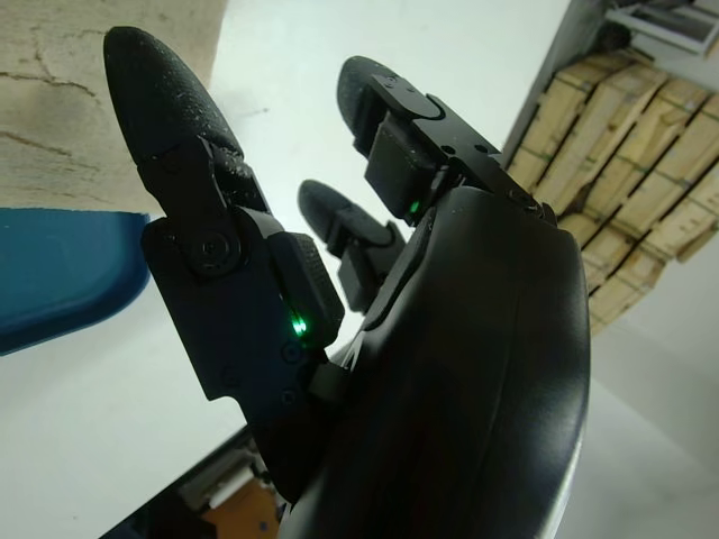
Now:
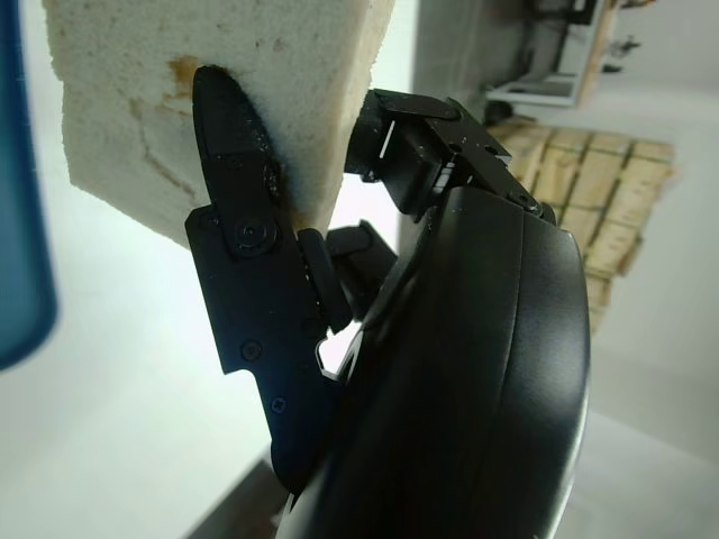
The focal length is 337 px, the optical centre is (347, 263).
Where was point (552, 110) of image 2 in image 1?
[675, 52]
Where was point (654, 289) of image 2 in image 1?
[706, 281]
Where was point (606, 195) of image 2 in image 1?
[699, 171]
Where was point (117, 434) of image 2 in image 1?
[186, 370]
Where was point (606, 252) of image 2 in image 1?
[673, 231]
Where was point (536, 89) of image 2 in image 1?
[666, 21]
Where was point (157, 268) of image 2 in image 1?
hidden
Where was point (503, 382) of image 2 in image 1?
on the gripper
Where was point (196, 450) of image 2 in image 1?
hidden
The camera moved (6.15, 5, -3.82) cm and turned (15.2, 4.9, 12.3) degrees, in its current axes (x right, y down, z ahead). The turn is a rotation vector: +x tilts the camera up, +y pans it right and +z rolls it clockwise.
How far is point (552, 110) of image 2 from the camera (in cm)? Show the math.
Same point in image 1: (675, 52)
Lens distortion: too large to triangulate
Depth by eye ~ 299.3 cm
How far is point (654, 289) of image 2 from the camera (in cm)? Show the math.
Same point in image 1: (706, 281)
Lens distortion: too large to triangulate
Depth by eye ~ 288.3 cm
